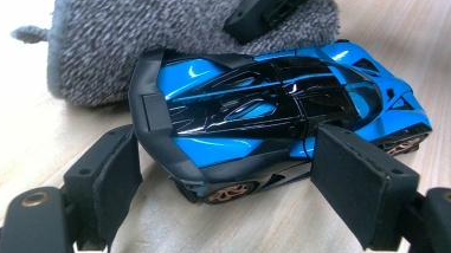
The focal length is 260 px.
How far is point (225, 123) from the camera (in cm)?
9.0
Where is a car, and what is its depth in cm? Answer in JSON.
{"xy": [230, 109], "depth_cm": 9.3}
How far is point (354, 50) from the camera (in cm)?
13.5
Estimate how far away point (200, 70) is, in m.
0.103
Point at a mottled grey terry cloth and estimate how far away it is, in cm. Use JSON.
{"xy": [117, 18], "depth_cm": 10.9}
